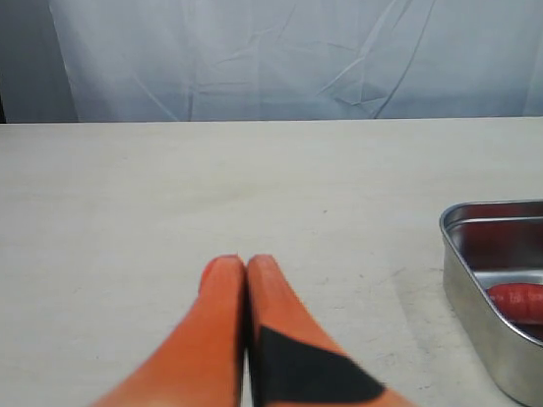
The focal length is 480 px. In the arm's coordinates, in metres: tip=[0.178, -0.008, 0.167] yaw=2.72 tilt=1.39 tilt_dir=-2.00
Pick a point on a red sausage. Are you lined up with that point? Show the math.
Red sausage: pixel (528, 304)
Where the gripper would land if it went straight down: below the image
Offset right in the image ≈ 0.206 m
Offset up in the image ≈ 0.157 m
Image right, in the arm's axes = (cos(yaw), sin(yaw)) = (cos(2.72), sin(2.72)) = (-0.912, 0.409)
Image up, in the arm's axes = (-sin(yaw), cos(yaw)) = (-0.409, -0.912)
Move = offset right × image right + offset up × image up = 0.206 × (-0.912, 0.409) + 0.157 × (-0.409, -0.912) = (-0.252, -0.059) m
Target = tip + move = (0.178, -0.008) + (-0.252, -0.059) = (-0.074, -0.067) m
Length of the move = √((-0.252)² + (-0.059)²) = 0.259 m
Lined up (within 0.02 m)? 0.259 ≥ 0.02, so no
